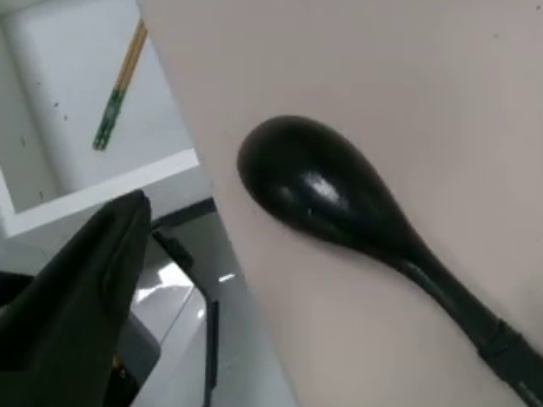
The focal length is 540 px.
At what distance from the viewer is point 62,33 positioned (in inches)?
26.39

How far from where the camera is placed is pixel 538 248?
199 millimetres

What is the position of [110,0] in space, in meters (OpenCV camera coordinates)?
(-0.195, -0.244, 0.672)

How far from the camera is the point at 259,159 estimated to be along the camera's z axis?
191 mm

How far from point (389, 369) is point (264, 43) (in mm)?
136

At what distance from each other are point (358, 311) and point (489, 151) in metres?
0.083

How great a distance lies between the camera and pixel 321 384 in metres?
0.192

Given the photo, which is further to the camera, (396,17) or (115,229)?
(396,17)

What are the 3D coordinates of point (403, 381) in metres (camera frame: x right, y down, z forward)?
(0.048, 0.066, 0.191)

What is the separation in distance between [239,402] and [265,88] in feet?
2.426

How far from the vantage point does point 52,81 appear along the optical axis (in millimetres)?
662

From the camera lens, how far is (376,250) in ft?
0.590

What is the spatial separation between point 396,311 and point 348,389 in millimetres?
33

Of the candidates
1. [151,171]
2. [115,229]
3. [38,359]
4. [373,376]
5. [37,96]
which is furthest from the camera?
[37,96]

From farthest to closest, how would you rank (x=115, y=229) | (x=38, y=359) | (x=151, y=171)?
(x=151, y=171), (x=115, y=229), (x=38, y=359)

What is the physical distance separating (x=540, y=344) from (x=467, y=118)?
92 mm

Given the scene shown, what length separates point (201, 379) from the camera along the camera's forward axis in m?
0.730

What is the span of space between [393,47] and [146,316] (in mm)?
604

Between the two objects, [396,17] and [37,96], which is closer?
[396,17]

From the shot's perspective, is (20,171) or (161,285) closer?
(20,171)

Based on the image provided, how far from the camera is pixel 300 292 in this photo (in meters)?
0.198

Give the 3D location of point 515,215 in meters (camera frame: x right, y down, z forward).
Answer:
(0.095, 0.005, 0.202)

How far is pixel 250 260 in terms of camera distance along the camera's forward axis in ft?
0.661
